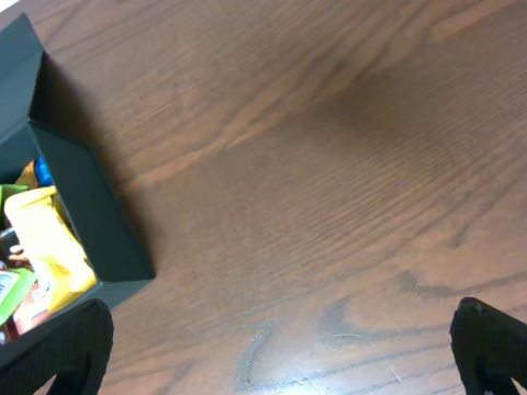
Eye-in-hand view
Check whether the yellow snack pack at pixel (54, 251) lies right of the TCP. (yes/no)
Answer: no
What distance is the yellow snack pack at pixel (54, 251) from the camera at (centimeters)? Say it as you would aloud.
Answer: thirty-one centimetres
